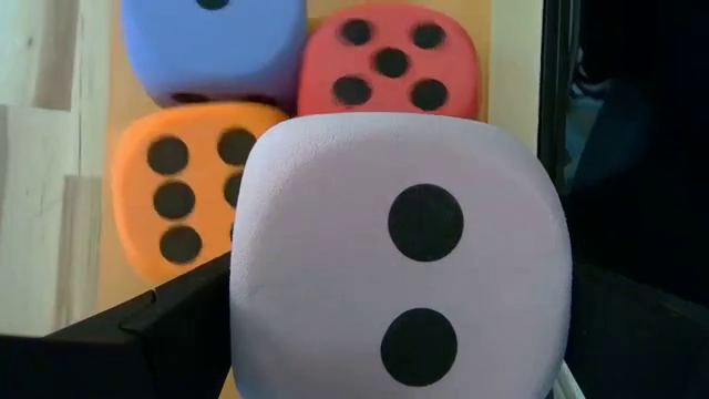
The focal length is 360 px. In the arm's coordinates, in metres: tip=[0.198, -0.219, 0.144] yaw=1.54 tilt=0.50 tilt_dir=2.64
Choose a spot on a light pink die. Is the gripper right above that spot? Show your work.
Light pink die: pixel (400, 255)
Going straight down, the gripper lands at: (390, 264)
Offset right in the picture ≈ -0.007 m (measured in the arm's xy plane; from this camera angle, the point appears right of the landing spot)
Offset up in the picture ≈ 0.004 m
Picture right, in the arm's axes = (cos(yaw), sin(yaw)) = (cos(1.54), sin(1.54)) = (0.031, 1.000)
Picture up, in the arm's axes = (-sin(yaw), cos(yaw)) = (-1.000, 0.031)
Move = offset right · picture right + offset up · picture up = -0.007 · (0.031, 1.000) + 0.004 · (-1.000, 0.031) = (-0.004, -0.007) m
Target = tip + move = (0.198, -0.219) + (-0.004, -0.007) = (0.194, -0.226) m
Length of the move = √((-0.004)² + (-0.007)²) = 0.008 m
Lined up (within 0.02 m)? 0.008 < 0.02, so yes
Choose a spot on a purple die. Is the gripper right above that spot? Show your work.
Purple die: pixel (211, 44)
Going straight down, the gripper lands at: (390, 264)
Offset right in the picture ≈ -0.064 m
Offset up in the picture ≈ 0.096 m
Picture right, in the arm's axes = (cos(yaw), sin(yaw)) = (cos(1.54), sin(1.54)) = (0.031, 1.000)
Picture up, in the arm's axes = (-sin(yaw), cos(yaw)) = (-1.000, 0.031)
Move = offset right · picture right + offset up · picture up = -0.064 · (0.031, 1.000) + 0.096 · (-1.000, 0.031) = (-0.098, -0.061) m
Target = tip + move = (0.198, -0.219) + (-0.098, -0.061) = (0.100, -0.280) m
Length of the move = √((-0.098)² + (-0.061)²) = 0.115 m
Lined up (within 0.02 m)? 0.115 ≥ 0.02, so no
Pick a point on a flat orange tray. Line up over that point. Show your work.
Flat orange tray: pixel (509, 67)
Going straight down, the gripper lands at: (390, 264)
Offset right in the picture ≈ 0.138 m
Offset up in the picture ≈ 0.135 m
Picture right, in the arm's axes = (cos(yaw), sin(yaw)) = (cos(1.54), sin(1.54)) = (0.031, 1.000)
Picture up, in the arm's axes = (-sin(yaw), cos(yaw)) = (-1.000, 0.031)
Move = offset right · picture right + offset up · picture up = 0.138 · (0.031, 1.000) + 0.135 · (-1.000, 0.031) = (-0.131, 0.142) m
Target = tip + move = (0.198, -0.219) + (-0.131, 0.142) = (0.067, -0.077) m
Length of the move = √((-0.131)² + 0.142²) = 0.193 m
Lined up before moving (within 0.02 m)? 0.193 ≥ 0.02, so no
